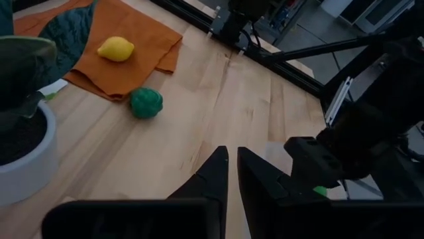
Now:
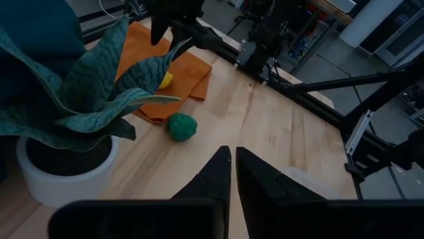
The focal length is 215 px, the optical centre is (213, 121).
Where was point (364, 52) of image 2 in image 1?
[345, 22]
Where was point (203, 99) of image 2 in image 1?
[171, 71]
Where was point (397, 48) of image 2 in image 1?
[376, 18]
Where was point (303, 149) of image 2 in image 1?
[282, 120]
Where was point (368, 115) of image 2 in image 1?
[347, 83]
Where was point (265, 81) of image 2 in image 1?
[242, 50]
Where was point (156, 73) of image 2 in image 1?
[79, 28]
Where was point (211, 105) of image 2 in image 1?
[181, 78]
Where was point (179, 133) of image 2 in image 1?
[142, 110]
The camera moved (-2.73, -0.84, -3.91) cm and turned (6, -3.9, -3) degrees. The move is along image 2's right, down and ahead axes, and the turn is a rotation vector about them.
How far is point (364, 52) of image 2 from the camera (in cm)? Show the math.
Same point in image 1: (345, 22)
Lens distortion: small
Without the rotation = (345, 22) rotated by (-6, 3.9, 3) degrees = (365, 52)
Disparity in x = 365 - 364 = 1 px, too small to triangulate
Estimated depth ≈ 529.5 cm
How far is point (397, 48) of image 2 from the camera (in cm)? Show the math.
Same point in image 1: (376, 18)
Lens distortion: small
Without the rotation = (376, 18) rotated by (-6, 3.9, 3) degrees = (397, 49)
Disparity in y = 49 - 48 = 1 px, too small to triangulate
Estimated depth ≈ 464.6 cm
